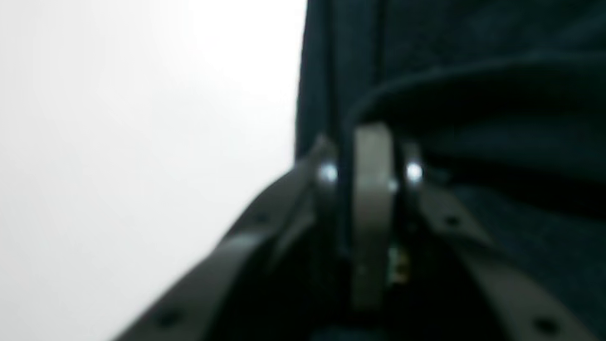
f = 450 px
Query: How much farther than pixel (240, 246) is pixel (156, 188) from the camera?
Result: 6.1 cm
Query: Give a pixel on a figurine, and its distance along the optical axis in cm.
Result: no figurine visible
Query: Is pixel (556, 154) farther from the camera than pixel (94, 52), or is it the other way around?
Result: pixel (94, 52)
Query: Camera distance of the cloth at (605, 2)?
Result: 12.4 cm
